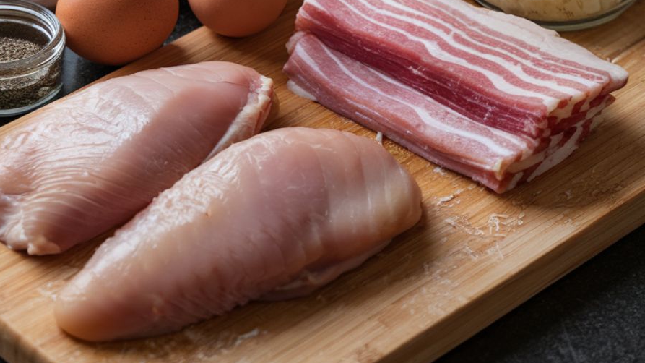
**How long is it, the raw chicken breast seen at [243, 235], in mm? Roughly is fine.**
144

